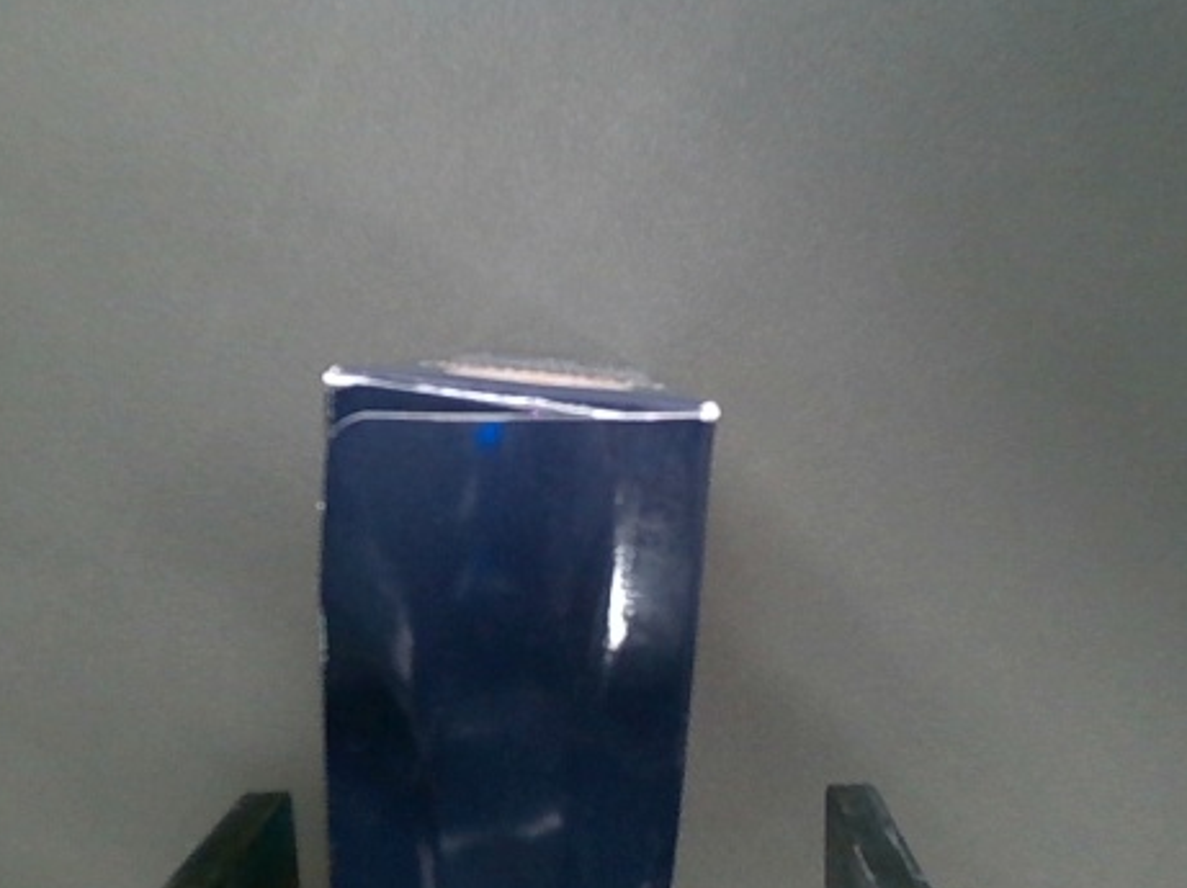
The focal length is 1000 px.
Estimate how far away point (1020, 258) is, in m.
0.237
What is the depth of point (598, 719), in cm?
11.7
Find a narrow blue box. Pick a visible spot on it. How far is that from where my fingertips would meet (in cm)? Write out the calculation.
Where the fingertips would meet: at (551, 796), depth ≈ 16.3 cm
Narrow blue box: at (511, 539), depth ≈ 11.4 cm
Forward = object depth − fingertip depth = 11.4 − 16.3 = -4.9 cm
Right of the fingertips ≈ -0.1 cm
Down from the fingertips ≈ -4.5 cm
Straight-line distance = √(forward² + right² + down²) = √((-4.9)² + (-0.1)² + (-4.5)²) = 6.7 cm
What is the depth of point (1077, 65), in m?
0.233
